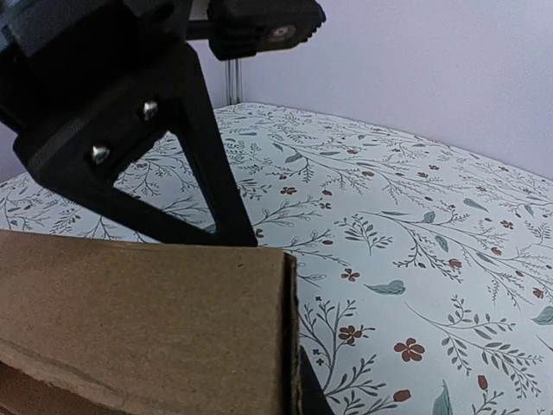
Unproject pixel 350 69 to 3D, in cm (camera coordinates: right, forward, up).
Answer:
(14.4, 52.9, 26.9)

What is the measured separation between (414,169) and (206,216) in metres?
0.266

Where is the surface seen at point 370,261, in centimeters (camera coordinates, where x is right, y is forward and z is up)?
(6.8, 20.6, -4.1)

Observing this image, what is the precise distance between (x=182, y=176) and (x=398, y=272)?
254 millimetres

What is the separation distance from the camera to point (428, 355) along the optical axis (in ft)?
0.439

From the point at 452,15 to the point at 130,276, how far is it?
548mm

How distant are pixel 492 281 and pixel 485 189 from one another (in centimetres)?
18.0

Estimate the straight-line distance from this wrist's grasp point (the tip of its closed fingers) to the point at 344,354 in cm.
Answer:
6.4

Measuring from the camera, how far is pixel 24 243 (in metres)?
0.077

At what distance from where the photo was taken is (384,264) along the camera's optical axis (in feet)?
0.663

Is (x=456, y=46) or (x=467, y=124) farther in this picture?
(x=467, y=124)

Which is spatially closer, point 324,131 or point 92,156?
point 92,156

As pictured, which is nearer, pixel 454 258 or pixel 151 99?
pixel 151 99

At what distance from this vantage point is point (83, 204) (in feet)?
0.258

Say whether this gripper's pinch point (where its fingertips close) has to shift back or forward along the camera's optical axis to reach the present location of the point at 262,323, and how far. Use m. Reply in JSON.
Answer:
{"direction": "back", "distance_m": 0.041}

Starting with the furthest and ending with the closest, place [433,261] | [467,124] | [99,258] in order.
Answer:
[467,124] > [433,261] > [99,258]

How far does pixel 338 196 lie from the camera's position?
0.290 meters

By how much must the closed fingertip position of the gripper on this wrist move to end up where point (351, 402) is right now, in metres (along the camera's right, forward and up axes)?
(0.034, 0.023, -0.041)

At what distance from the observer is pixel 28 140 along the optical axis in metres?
0.063

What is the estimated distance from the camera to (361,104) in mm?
545

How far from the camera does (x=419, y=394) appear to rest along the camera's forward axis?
4.51 inches

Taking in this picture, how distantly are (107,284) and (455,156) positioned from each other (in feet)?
1.582

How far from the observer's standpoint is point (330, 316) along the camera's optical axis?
0.164m

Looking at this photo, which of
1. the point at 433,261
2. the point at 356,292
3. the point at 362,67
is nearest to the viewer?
the point at 356,292

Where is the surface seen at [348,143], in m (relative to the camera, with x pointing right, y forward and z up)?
(0.109, 0.436, 0.096)

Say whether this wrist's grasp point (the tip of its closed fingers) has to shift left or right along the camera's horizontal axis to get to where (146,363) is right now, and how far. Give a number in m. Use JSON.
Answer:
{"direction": "left", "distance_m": 0.024}

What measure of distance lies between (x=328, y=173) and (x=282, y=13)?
0.244m
